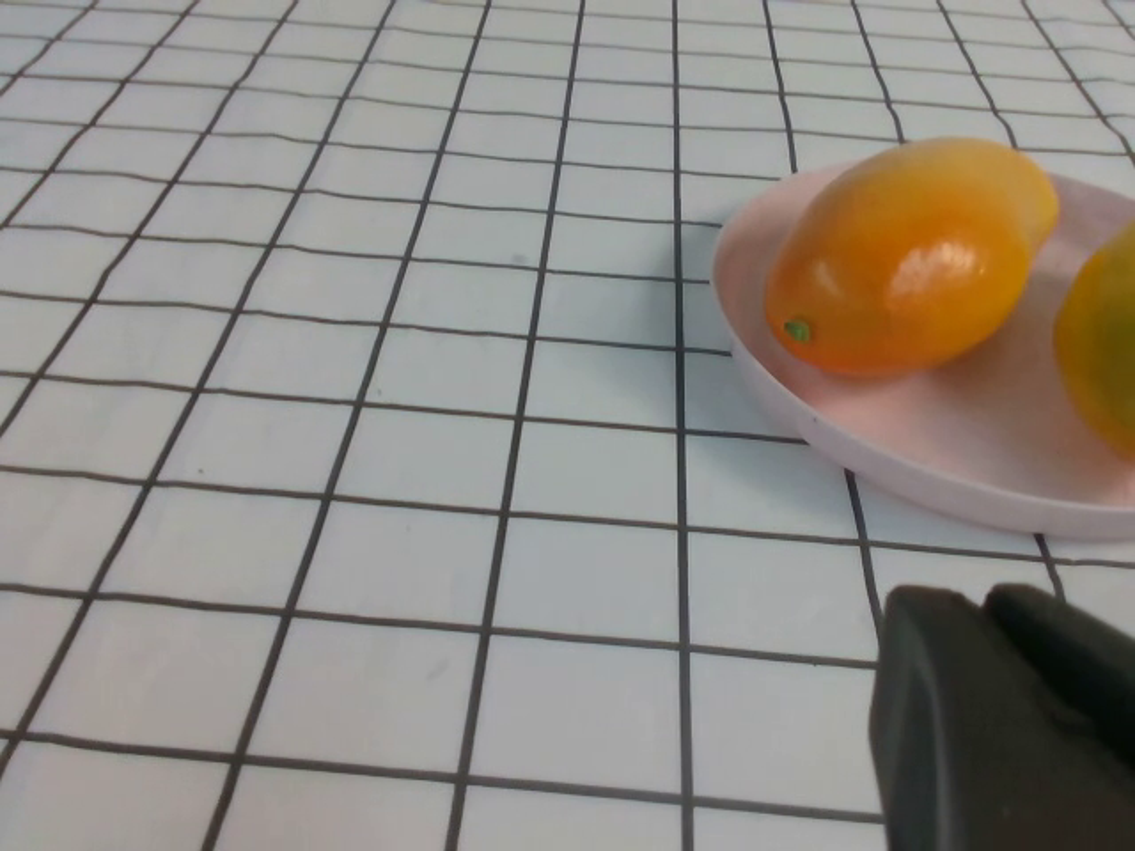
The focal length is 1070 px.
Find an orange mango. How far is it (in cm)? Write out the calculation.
Location: (914, 257)
Edge pixels: (810, 207), (1012, 307)
Size in pixels = sqrt((1012 - 810)**2 + (307 - 207)**2) = 225 px
Actual size ~ 6.5 cm
Depth = focal length * actual size / size in pixels = 1070 * 6.5 / 225 = 30.9 cm
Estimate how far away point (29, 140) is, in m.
0.44
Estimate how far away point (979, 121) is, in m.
0.47
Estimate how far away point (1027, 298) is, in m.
0.37
